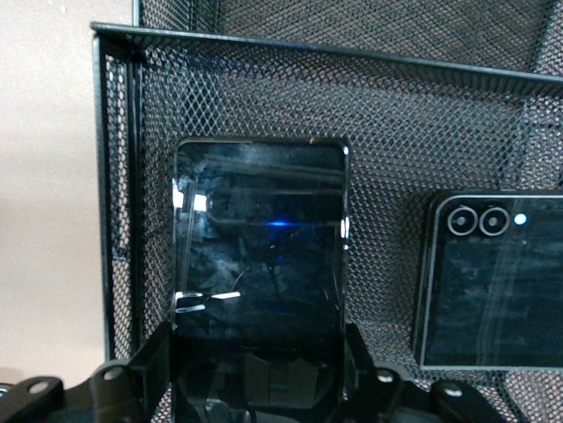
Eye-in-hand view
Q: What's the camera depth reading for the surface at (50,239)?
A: Around 29.4 cm
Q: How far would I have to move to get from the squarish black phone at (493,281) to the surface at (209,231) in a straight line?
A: Around 14.0 cm
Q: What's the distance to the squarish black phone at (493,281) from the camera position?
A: Around 16.7 cm
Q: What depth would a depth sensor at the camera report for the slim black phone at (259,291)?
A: Around 14.5 cm
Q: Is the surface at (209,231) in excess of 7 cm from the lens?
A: Yes
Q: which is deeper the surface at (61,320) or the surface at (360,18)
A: The surface at (61,320)
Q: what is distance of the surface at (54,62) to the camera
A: Around 25.9 cm
